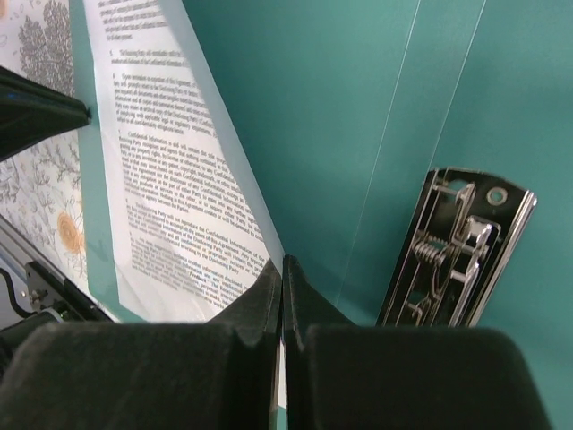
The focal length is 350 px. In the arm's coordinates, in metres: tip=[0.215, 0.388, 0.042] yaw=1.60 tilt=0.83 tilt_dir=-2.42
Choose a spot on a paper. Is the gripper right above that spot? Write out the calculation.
Paper: at (190, 250)
Spot straight below the gripper: (313, 248)
Offset right in the picture ~ -0.082 m
Offset up in the picture ~ -0.017 m
Picture right, in the arm's axes = (cos(yaw), sin(yaw)) = (cos(1.60), sin(1.60)) = (-0.029, 1.000)
Picture up, in the arm's axes = (-sin(yaw), cos(yaw)) = (-1.000, -0.029)
Move = offset right * picture right + offset up * picture up = -0.082 * (-0.029, 1.000) + (-0.017) * (-1.000, -0.029) = (0.019, -0.082) m
Target = tip + move = (0.215, 0.388) + (0.019, -0.082) = (0.234, 0.306) m
Distance to move = sqrt(0.019**2 + (-0.082)**2) = 0.084 m
Lined up (within 0.02 m)? 0.084 >= 0.02, so no
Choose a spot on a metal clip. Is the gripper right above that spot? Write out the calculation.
Metal clip: at (472, 215)
Spot straight below the gripper: (313, 248)
Offset right in the picture ~ 0.067 m
Offset up in the picture ~ 0.026 m
Picture right, in the arm's axes = (cos(yaw), sin(yaw)) = (cos(1.60), sin(1.60)) = (-0.029, 1.000)
Picture up, in the arm's axes = (-sin(yaw), cos(yaw)) = (-1.000, -0.029)
Move = offset right * picture right + offset up * picture up = 0.067 * (-0.029, 1.000) + 0.026 * (-1.000, -0.029) = (-0.028, 0.066) m
Target = tip + move = (0.215, 0.388) + (-0.028, 0.066) = (0.187, 0.454) m
Distance to move = sqrt((-0.028)**2 + 0.066**2) = 0.072 m
Lined up (within 0.02 m)? 0.072 >= 0.02, so no
